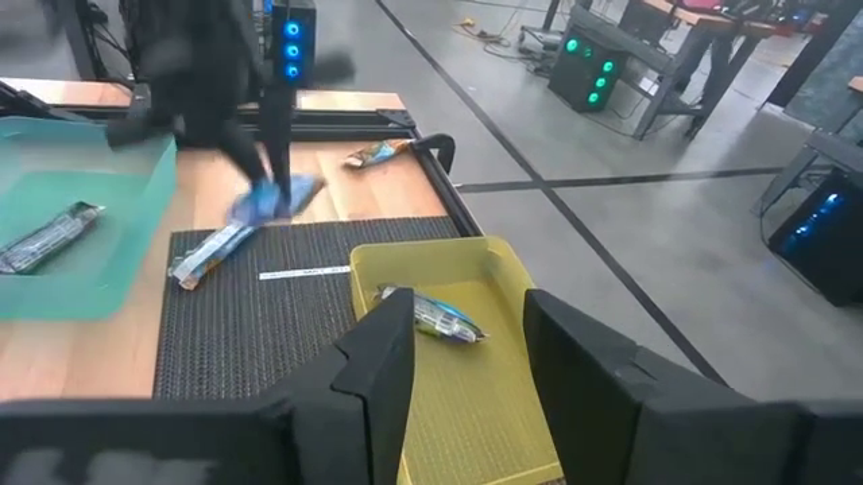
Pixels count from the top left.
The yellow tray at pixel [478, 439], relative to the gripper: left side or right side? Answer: Right.
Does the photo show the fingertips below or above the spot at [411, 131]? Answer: Below.
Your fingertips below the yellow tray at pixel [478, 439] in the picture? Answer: No.
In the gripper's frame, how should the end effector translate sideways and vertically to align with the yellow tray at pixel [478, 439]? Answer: 1.3 inches to the right, 10.0 inches down.
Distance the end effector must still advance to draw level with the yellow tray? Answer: 8.3 inches.
